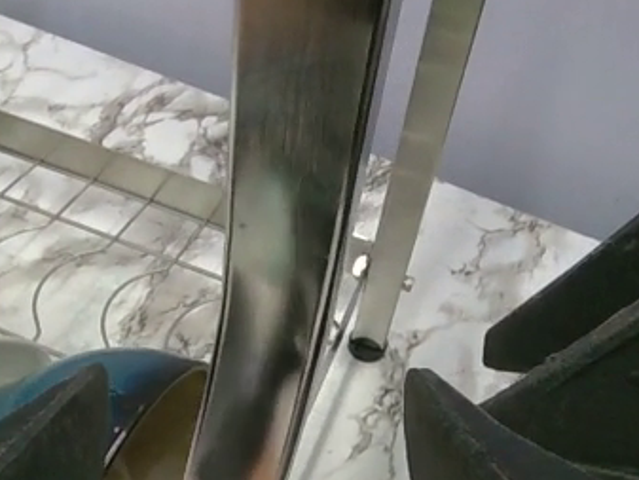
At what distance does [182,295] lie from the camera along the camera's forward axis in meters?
0.46

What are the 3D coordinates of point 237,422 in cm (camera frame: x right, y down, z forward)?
(-1.5, 3.4, 13.5)

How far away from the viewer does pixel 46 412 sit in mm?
113

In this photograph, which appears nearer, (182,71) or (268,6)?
(268,6)

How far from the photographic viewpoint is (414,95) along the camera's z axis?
0.32 metres

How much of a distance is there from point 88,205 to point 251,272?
1.344 ft

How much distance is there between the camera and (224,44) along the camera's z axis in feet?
2.04

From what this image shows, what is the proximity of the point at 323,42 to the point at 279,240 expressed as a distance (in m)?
0.03

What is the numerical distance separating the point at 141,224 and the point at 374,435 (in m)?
0.21

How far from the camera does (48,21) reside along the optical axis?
26.97 inches

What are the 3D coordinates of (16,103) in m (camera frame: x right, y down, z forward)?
(-0.235, -0.105, 0.572)

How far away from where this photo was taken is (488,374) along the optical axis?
44.5cm

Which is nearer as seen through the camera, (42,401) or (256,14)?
(256,14)

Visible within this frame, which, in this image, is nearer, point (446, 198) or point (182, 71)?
point (446, 198)

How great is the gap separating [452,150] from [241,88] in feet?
1.67

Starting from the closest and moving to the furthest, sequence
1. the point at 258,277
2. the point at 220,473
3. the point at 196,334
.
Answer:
the point at 258,277 → the point at 220,473 → the point at 196,334

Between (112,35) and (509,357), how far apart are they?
531mm

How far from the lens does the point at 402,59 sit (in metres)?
0.56

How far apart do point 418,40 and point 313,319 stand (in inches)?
18.06

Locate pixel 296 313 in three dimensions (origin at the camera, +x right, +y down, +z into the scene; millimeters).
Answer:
(-4, 12, 122)

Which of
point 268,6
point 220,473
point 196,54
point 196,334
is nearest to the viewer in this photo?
point 268,6

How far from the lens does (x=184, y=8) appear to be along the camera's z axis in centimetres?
61.9

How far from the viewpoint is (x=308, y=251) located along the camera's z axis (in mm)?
116
